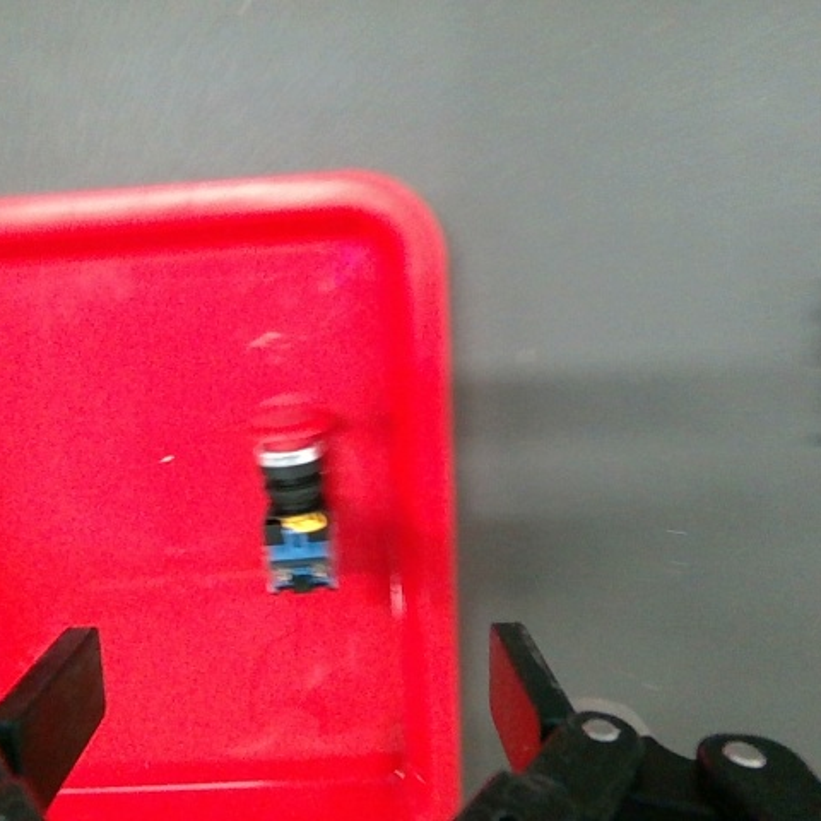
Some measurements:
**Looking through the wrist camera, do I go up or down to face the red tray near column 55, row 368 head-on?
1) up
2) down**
1

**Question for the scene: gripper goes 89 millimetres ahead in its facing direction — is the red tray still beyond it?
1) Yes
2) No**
1

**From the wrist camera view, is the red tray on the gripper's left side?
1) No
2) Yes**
2

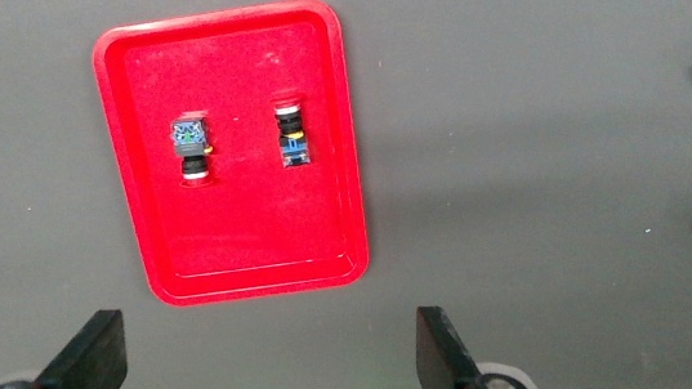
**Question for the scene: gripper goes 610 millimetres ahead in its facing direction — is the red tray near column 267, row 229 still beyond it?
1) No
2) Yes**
1

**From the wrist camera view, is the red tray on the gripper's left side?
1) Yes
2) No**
1

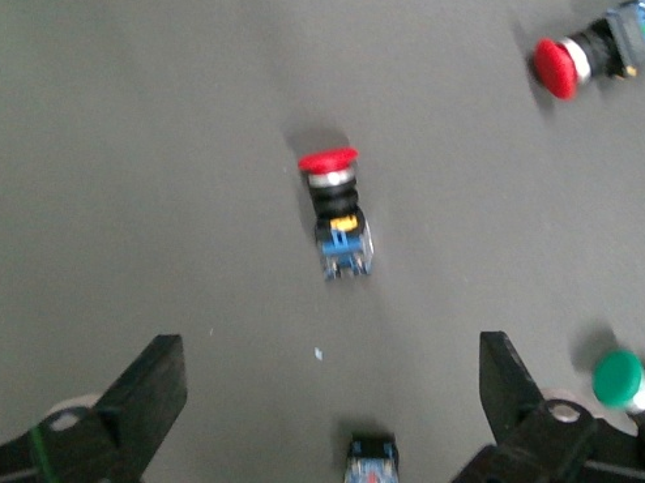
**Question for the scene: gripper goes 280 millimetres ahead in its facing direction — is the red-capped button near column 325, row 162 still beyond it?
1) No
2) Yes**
1

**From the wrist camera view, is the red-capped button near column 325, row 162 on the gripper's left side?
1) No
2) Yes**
2

